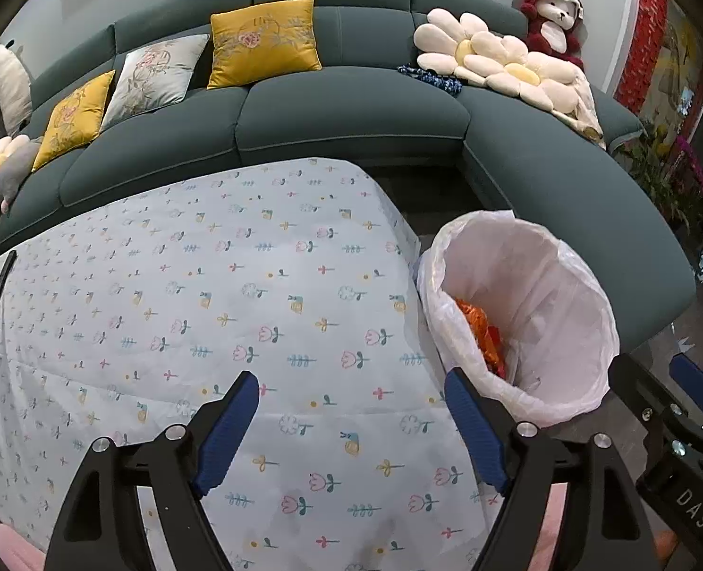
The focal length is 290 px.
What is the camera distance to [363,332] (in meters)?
0.26

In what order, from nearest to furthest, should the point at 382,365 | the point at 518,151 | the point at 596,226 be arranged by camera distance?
the point at 382,365 < the point at 596,226 < the point at 518,151

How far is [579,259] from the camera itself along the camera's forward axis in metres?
0.29

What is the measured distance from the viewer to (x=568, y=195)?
1.659ft

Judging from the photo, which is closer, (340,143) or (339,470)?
(339,470)

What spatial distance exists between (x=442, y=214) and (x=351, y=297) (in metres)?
0.86

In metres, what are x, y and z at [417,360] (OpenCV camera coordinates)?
(0.057, 0.065, 0.241)

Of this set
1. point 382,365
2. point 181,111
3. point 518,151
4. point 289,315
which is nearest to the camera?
point 382,365

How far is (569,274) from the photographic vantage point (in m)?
0.30

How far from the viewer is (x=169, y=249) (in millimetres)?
311

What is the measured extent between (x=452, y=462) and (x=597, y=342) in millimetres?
234

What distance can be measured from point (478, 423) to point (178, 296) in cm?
30.0

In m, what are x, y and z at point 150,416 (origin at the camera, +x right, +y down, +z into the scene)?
(-0.184, 0.118, 0.199)

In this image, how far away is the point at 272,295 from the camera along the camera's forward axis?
0.914 ft

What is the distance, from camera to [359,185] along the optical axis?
1.256 ft

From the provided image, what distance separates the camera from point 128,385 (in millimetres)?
212

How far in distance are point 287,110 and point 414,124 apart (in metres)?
0.36

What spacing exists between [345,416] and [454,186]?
3.685 feet

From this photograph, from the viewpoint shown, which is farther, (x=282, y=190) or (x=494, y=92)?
(x=494, y=92)

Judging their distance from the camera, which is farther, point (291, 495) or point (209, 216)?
point (209, 216)

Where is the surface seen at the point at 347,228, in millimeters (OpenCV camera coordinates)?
(-5, -66, 332)

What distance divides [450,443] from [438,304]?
0.12m

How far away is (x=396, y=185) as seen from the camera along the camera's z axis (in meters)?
1.10
